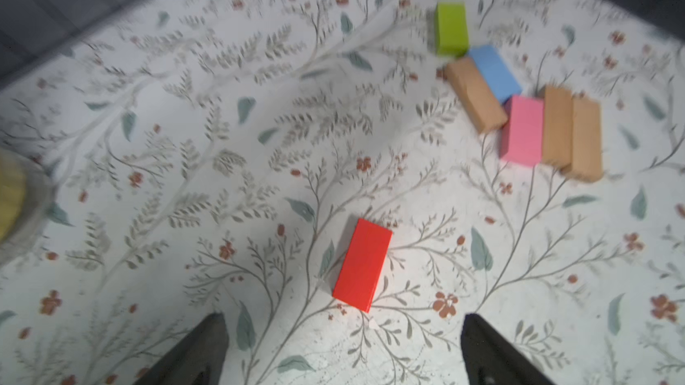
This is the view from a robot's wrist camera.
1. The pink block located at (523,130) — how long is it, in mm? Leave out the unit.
64
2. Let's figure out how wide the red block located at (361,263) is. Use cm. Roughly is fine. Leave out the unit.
3
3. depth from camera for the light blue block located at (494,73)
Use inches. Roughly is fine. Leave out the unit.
11
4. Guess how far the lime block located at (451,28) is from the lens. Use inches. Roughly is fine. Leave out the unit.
11
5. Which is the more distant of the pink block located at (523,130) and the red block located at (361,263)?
pink block
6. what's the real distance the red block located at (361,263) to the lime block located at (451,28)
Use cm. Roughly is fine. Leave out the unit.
25
